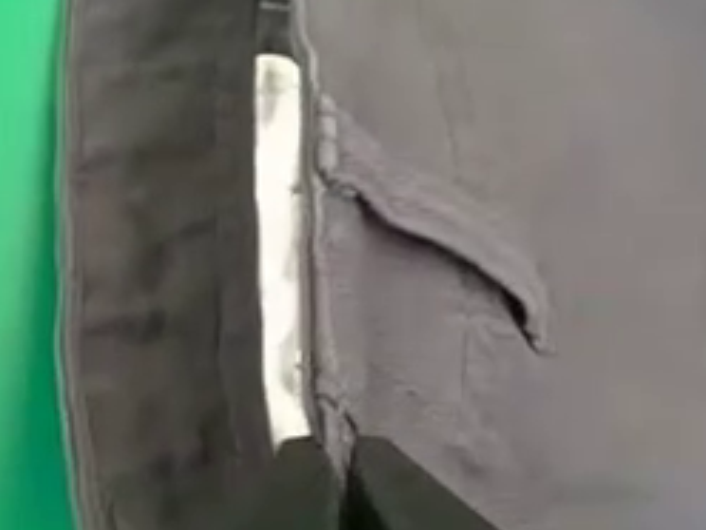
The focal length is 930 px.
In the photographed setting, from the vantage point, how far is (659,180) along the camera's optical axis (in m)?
0.261

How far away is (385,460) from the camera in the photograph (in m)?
0.095

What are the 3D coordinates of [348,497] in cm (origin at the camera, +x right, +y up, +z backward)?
(-0.1, -2.2, -8.7)

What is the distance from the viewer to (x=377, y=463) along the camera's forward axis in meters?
0.094

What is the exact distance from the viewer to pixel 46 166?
8.10 inches

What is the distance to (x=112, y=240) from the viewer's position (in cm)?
19.4

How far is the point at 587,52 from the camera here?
0.866ft

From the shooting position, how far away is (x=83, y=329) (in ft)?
0.621

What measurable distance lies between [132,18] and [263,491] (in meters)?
0.150

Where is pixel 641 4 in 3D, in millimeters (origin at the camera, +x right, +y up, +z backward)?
(80, 73, -276)

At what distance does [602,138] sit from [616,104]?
0.012 meters

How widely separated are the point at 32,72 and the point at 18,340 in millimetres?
63

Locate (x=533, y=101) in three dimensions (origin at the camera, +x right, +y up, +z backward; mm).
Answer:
(46, 42, -253)

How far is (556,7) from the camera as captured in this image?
265 millimetres

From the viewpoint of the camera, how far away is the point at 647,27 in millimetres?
275
